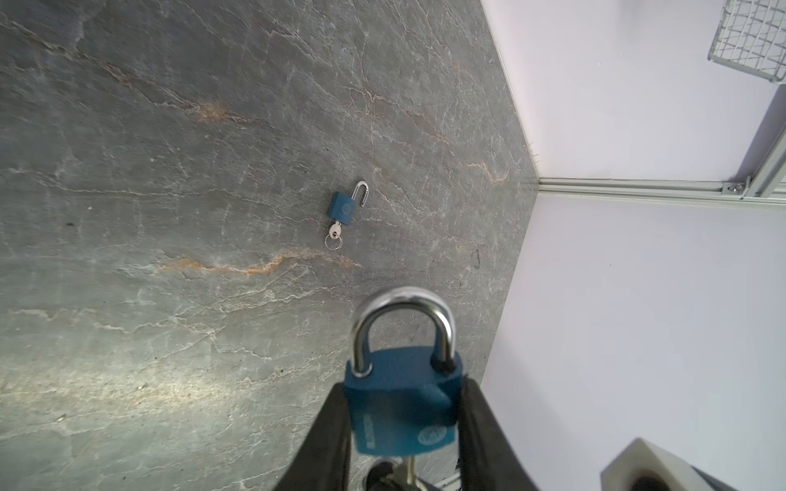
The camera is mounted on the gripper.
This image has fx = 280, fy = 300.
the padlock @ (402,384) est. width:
35 millimetres
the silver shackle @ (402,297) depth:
77 millimetres
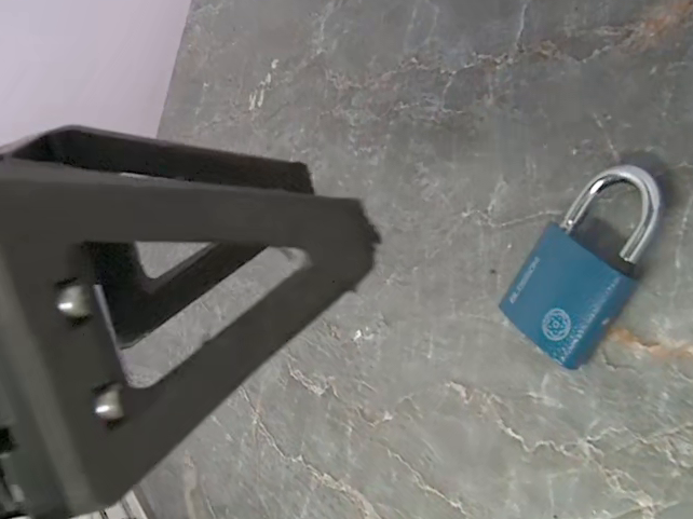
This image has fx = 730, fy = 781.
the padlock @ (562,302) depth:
246 millimetres
